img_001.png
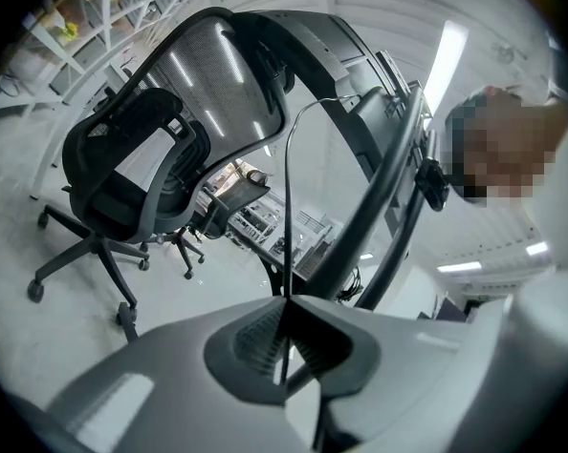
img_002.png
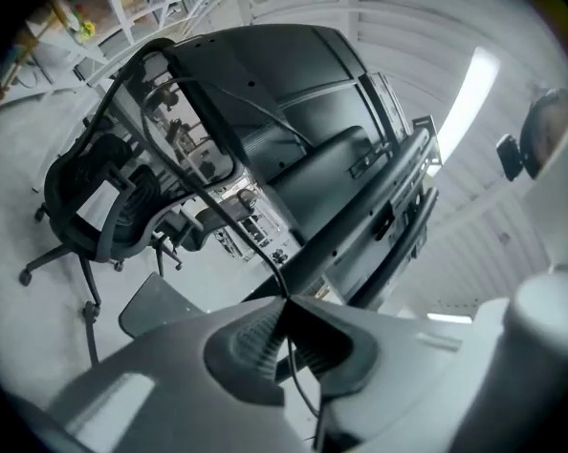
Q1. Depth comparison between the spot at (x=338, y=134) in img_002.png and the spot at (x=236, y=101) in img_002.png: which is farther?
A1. The spot at (x=338, y=134) in img_002.png.

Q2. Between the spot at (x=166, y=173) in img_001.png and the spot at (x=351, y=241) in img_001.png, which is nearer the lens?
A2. The spot at (x=351, y=241) in img_001.png.

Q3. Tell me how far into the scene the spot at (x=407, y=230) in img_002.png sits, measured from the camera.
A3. 33.6 cm.

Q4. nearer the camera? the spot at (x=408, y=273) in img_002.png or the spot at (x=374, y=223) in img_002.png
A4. The spot at (x=374, y=223) in img_002.png.

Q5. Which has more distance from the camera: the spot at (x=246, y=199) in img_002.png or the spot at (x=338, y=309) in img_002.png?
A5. The spot at (x=246, y=199) in img_002.png.

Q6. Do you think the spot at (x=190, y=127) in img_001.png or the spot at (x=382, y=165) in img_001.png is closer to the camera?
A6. The spot at (x=382, y=165) in img_001.png.

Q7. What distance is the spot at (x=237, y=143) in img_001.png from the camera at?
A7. 45.4 cm.

